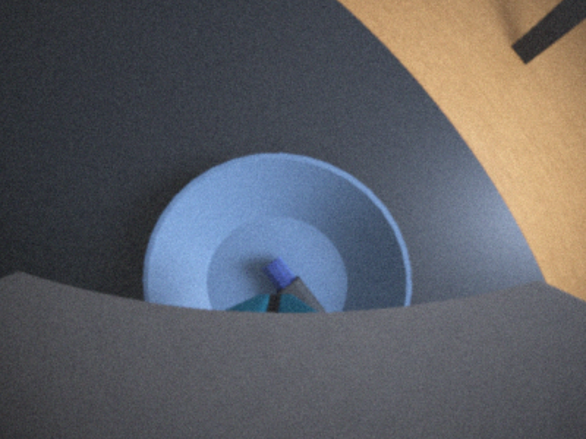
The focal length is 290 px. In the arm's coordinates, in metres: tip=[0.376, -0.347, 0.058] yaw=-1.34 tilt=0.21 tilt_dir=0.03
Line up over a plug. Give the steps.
Plug: pixel (290, 284)
Going straight down, the gripper lands at: (277, 286)
Offset right in the image ≈ 0.008 m
Offset up in the image ≈ 0.002 m
Image right, in the arm's axes = (cos(yaw), sin(yaw)) = (cos(-1.34), sin(-1.34)) = (0.229, -0.973)
Image up, in the arm's axes = (-sin(yaw), cos(yaw)) = (0.973, 0.229)
Move = offset right * image right + offset up * image up = 0.008 * (0.229, -0.973) + 0.002 * (0.973, 0.229) = (0.004, -0.007) m
Target = tip + move = (0.376, -0.347) + (0.004, -0.007) = (0.380, -0.354) m
Distance to move = sqrt(0.004^2 + (-0.007)^2) = 0.008 m
Lined up to begin with (within 0.02 m)? 0.008 < 0.02, so yes
